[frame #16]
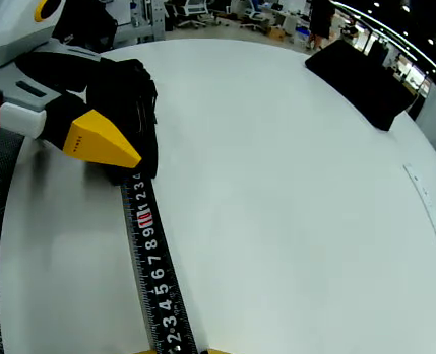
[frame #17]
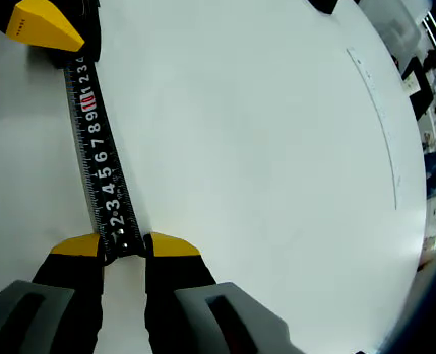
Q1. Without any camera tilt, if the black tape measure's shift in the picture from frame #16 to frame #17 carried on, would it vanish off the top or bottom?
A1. Top

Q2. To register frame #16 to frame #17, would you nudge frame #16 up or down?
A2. Up

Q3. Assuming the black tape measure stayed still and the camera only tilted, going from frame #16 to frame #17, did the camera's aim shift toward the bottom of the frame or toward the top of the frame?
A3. Toward the bottom of the frame

